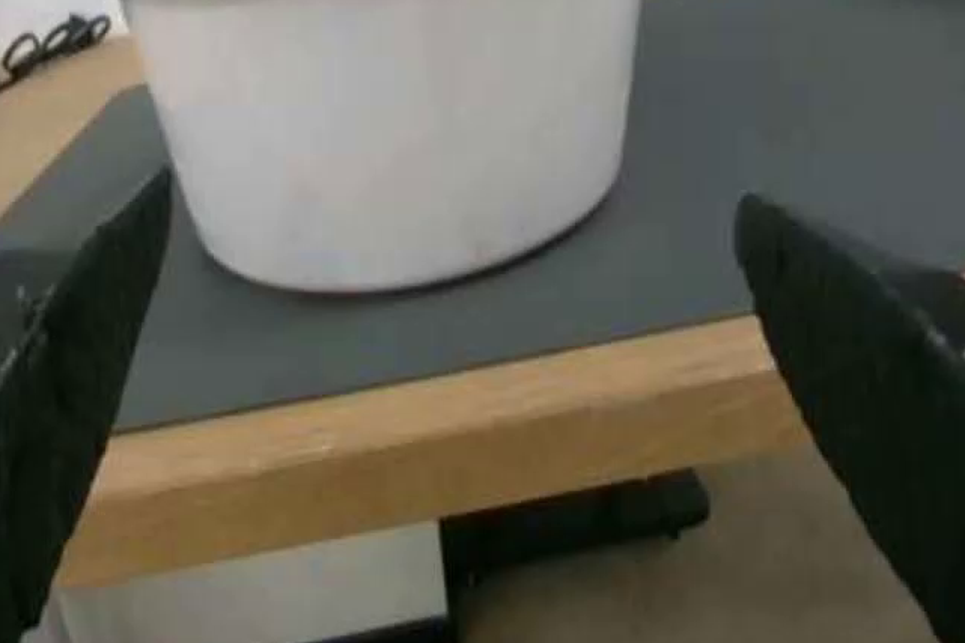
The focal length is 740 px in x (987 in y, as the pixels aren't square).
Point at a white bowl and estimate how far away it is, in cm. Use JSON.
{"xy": [392, 73], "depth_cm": 22.3}
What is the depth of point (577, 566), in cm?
118.0
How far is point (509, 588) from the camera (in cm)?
116.7
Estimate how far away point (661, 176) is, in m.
0.310
